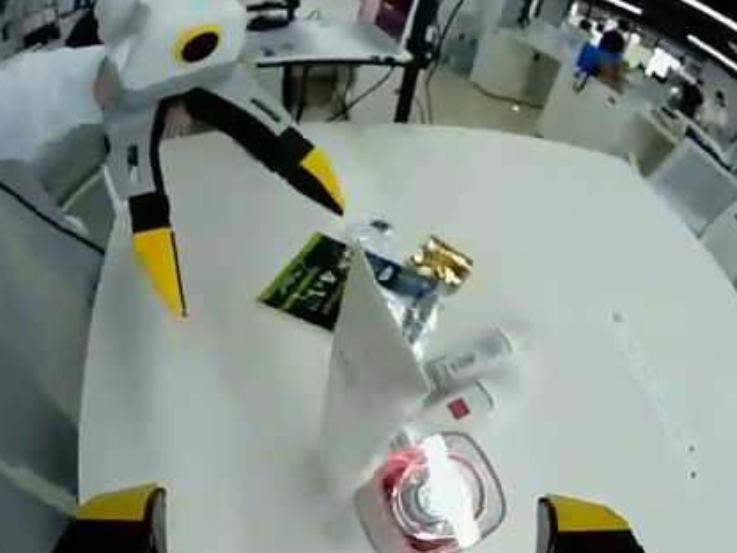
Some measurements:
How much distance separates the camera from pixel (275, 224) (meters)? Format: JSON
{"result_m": 0.421}
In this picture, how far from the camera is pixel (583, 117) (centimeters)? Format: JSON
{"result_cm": 230.3}
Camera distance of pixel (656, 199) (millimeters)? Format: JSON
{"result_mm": 754}
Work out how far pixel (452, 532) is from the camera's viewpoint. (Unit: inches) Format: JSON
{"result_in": 3.6}
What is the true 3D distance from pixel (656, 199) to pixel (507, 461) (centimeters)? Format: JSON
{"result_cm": 88.2}
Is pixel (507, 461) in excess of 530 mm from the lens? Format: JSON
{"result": false}
